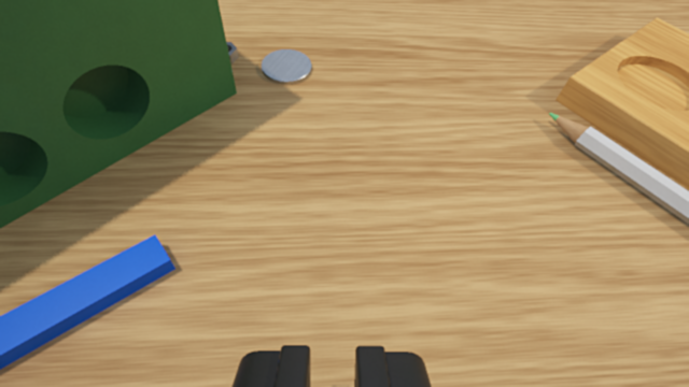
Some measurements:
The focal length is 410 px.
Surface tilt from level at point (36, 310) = 0 deg
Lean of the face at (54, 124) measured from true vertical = 0 deg
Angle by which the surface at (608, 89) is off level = 0 deg
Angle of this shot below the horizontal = 55 deg
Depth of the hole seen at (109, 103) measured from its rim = 1.4 cm
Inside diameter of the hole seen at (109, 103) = 2.7 cm
